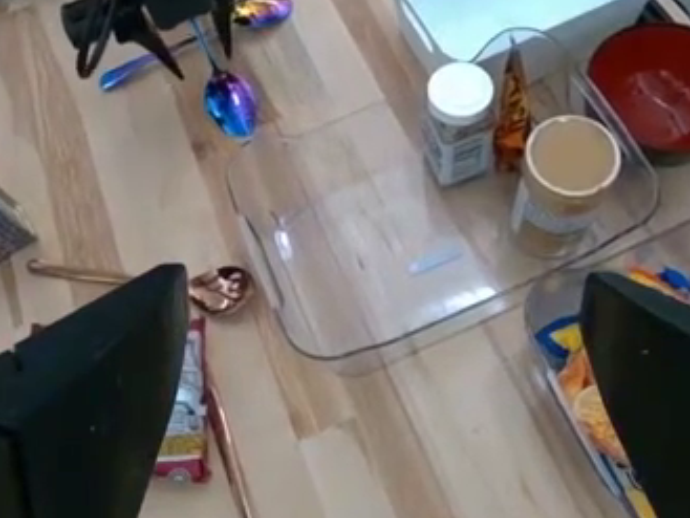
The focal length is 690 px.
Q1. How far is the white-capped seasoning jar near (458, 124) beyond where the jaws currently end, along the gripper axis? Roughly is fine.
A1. About 36 centimetres, forward only.

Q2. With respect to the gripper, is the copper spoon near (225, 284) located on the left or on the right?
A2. Pretty sure it's left.

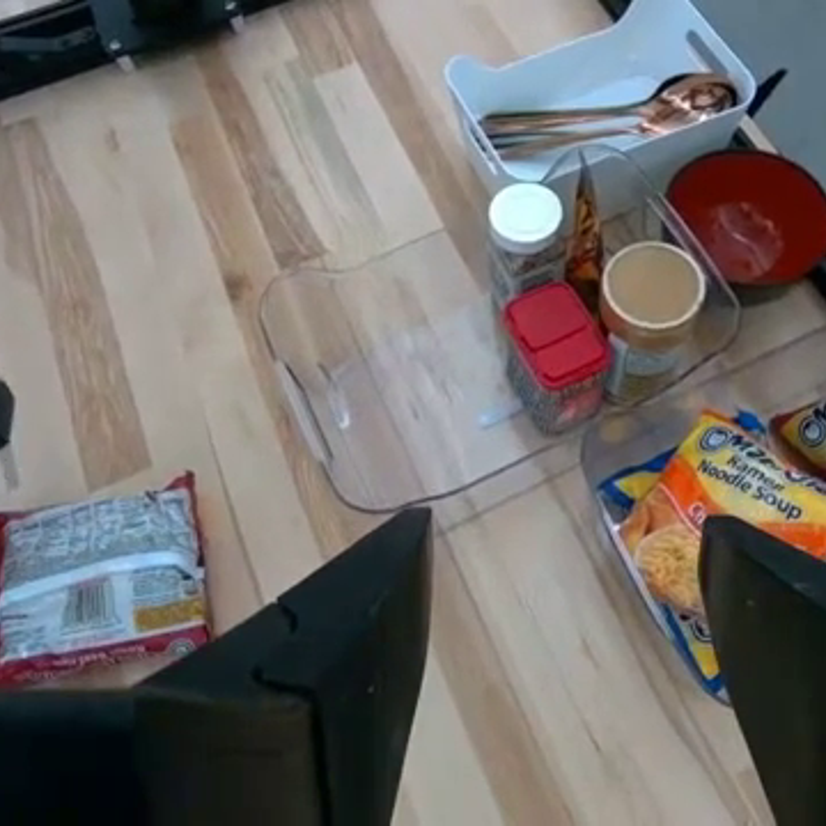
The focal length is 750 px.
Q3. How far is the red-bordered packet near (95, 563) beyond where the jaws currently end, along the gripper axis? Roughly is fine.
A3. About 29 centimetres, forward only.

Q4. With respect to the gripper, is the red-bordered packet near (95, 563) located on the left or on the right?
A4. Pretty sure it's left.

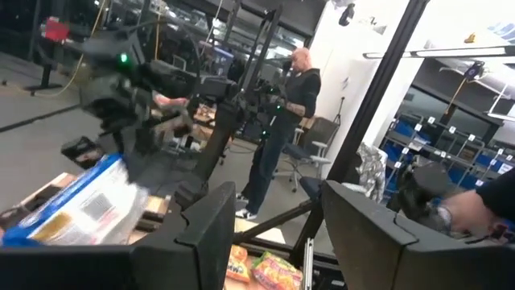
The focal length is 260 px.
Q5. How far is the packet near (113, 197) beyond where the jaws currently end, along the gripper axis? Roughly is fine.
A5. About 18 centimetres, forward only.

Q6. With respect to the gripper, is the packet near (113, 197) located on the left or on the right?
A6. Pretty sure it's left.

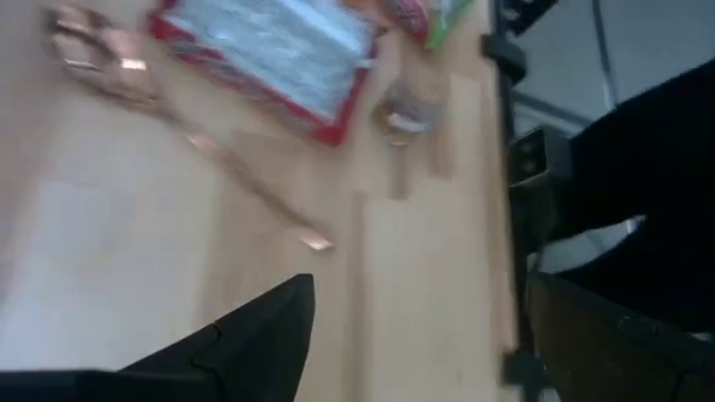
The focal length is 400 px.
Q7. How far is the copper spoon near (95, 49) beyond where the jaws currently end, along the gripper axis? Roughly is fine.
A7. About 14 centimetres, forward only.

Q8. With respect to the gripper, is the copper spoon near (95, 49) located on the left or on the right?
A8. Pretty sure it's left.

